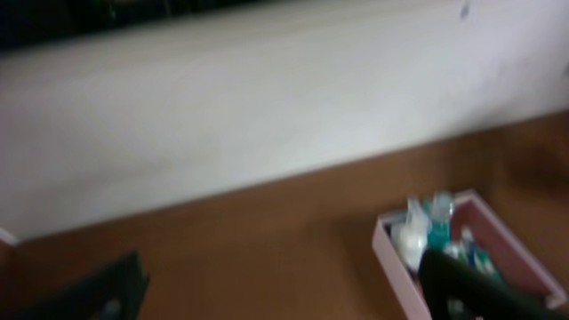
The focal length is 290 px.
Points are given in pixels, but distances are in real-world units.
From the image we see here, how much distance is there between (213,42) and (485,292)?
0.495m

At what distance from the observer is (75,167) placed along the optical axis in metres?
0.584

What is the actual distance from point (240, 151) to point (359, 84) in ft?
0.971

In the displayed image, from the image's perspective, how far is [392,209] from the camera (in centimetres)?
62.3

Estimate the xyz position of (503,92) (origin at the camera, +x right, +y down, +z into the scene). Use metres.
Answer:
(0.541, -0.170, 0.707)

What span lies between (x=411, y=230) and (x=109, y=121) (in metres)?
0.556

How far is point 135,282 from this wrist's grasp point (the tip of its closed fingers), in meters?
0.046

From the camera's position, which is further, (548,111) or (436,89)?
(548,111)

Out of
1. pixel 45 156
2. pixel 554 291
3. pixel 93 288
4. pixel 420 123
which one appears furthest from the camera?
pixel 420 123

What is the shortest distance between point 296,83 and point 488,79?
467 mm

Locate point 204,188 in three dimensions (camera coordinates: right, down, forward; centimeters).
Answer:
(-20.1, 7.0, 71.3)

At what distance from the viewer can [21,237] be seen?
26.65 inches

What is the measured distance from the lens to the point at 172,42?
1.513 feet

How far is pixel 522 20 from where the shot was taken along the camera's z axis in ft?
1.895

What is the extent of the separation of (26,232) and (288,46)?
2.444 feet

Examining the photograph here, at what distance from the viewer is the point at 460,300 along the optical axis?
2.98 inches

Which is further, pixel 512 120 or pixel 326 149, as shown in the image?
pixel 512 120

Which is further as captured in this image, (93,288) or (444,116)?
(444,116)

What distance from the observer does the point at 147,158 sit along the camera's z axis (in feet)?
2.005

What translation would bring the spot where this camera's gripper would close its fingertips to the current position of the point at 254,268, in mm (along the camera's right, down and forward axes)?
(-59, 177, 470)

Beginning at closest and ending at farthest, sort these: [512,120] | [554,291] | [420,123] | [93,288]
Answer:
1. [93,288]
2. [554,291]
3. [420,123]
4. [512,120]

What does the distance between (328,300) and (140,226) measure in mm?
450

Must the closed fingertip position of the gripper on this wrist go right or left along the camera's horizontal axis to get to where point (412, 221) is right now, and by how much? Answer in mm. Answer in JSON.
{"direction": "right", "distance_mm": 189}

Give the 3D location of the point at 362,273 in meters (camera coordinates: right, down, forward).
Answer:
(0.143, 0.210, 0.536)

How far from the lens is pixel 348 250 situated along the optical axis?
569mm

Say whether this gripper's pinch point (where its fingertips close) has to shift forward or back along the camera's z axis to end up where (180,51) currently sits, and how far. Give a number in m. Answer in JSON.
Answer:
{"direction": "forward", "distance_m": 0.378}

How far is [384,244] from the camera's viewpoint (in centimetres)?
51.2
